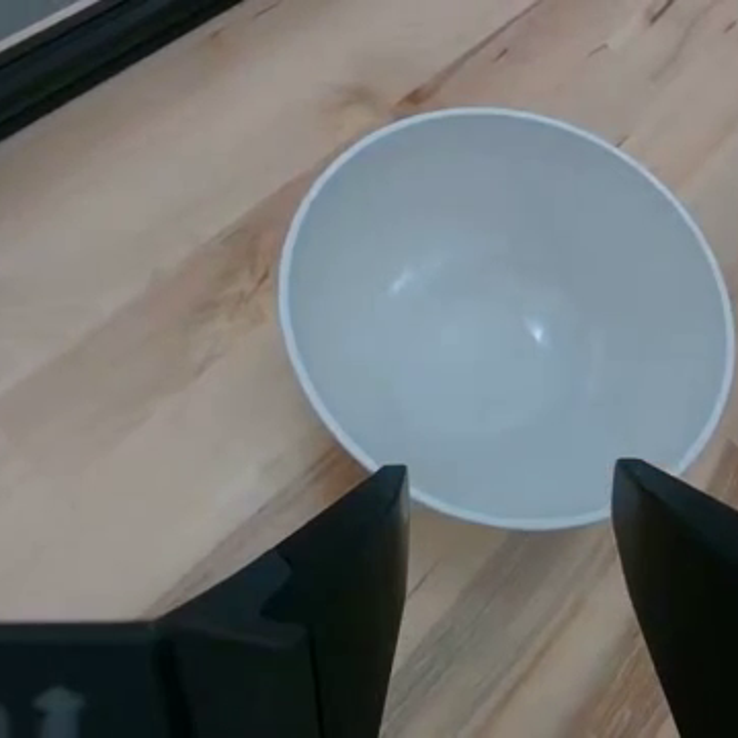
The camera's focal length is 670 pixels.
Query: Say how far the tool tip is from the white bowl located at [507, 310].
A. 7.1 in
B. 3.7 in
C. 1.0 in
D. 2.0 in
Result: A
